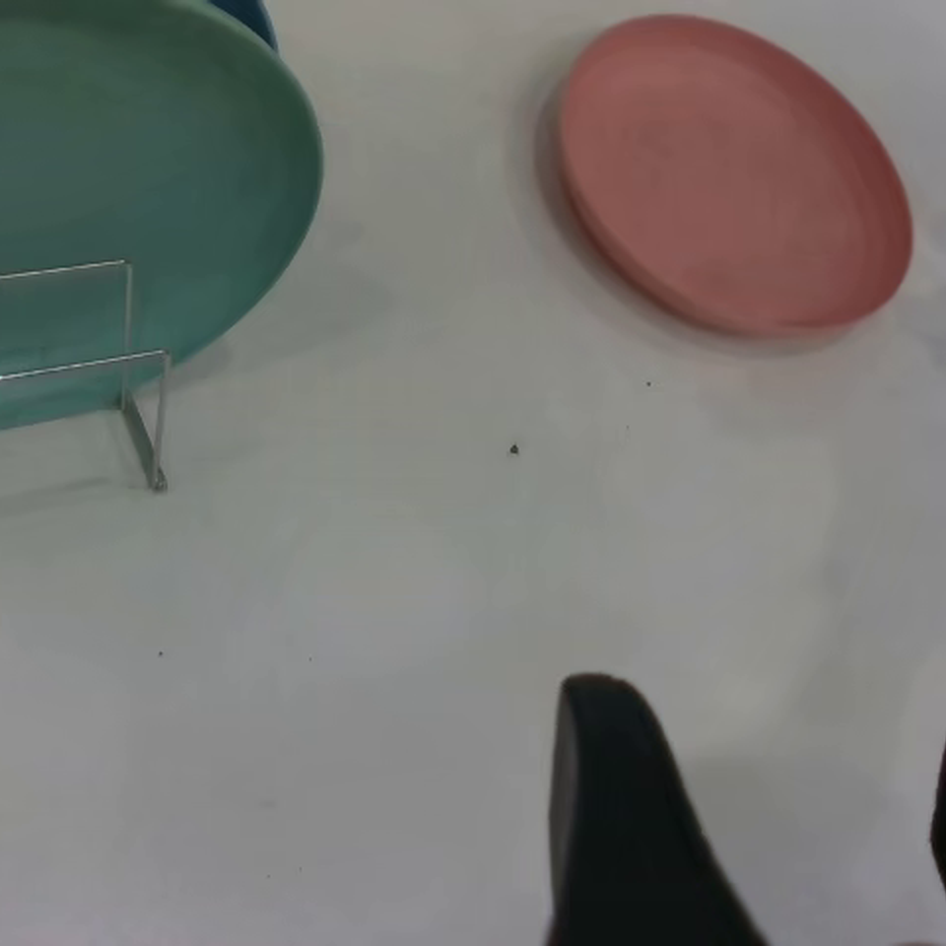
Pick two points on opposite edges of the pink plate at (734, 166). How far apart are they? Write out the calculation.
Actual size: about 19.6 cm
Opposite edges: (573, 66), (887, 301)
Size in the image = sqrt((887 - 573)^2 + (301 - 66)^2) = 392 px
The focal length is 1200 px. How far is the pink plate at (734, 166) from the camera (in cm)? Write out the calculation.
Distance = focal length * actual size / size in the image = 1200 * 19.6 / 392 = 60.0 cm
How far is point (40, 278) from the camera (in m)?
0.422
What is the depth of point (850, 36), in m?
0.714
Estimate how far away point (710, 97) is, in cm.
65.1
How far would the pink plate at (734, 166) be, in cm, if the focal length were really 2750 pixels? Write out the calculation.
Distance = focal length * actual size / size in the image = 2750 * 19.6 / 392 = 137.5 cm
